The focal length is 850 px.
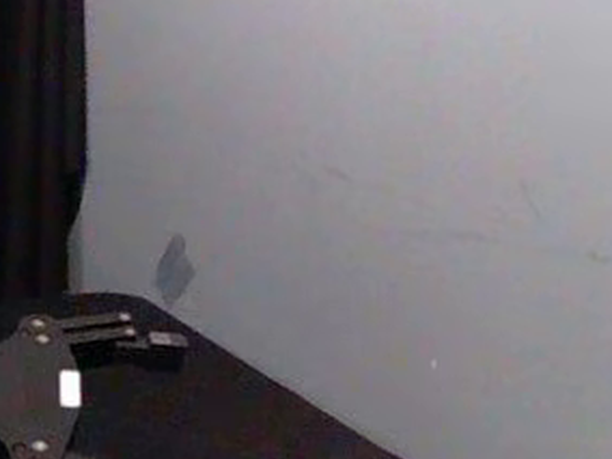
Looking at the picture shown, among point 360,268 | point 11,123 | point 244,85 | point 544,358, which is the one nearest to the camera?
point 544,358

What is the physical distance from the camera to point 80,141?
37.03 inches

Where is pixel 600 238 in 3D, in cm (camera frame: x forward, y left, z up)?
(47.2, -16.1, -0.5)

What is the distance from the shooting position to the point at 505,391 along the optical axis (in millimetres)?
528

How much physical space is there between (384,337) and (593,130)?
215 millimetres

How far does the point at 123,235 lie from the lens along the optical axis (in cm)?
90.0

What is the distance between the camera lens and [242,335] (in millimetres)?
742

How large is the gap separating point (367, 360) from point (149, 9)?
0.416m

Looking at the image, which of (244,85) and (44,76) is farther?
(44,76)

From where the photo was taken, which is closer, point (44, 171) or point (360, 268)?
point (360, 268)

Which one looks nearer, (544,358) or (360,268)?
(544,358)

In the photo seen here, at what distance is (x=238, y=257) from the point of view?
29.08 inches

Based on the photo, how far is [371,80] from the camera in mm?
598

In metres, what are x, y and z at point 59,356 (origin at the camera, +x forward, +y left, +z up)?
(0.353, 0.104, -0.054)

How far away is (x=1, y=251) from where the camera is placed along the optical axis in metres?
0.928

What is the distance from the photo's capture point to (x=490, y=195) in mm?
527

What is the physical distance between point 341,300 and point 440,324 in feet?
0.321

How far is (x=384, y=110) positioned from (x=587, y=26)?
15.9 centimetres

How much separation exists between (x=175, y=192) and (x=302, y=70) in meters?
0.217

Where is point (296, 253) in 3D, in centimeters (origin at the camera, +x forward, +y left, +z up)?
(67.7, 0.8, -1.9)

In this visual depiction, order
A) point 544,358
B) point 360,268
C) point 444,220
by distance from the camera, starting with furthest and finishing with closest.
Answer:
point 360,268, point 444,220, point 544,358

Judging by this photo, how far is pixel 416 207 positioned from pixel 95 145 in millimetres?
477

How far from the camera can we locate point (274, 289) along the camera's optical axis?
0.704 metres
